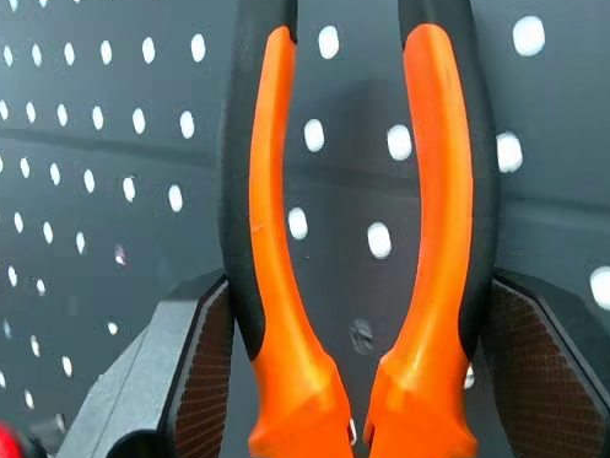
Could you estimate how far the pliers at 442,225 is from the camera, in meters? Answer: Approximately 0.083 meters.
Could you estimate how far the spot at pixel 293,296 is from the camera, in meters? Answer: Approximately 0.087 meters.
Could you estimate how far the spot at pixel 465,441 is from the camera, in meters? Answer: Approximately 0.081 meters.
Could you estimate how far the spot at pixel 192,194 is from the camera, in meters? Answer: Approximately 0.153 meters.
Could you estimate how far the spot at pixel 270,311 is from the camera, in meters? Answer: Approximately 0.085 meters.
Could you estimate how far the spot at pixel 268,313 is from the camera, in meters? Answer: Approximately 0.085 meters.
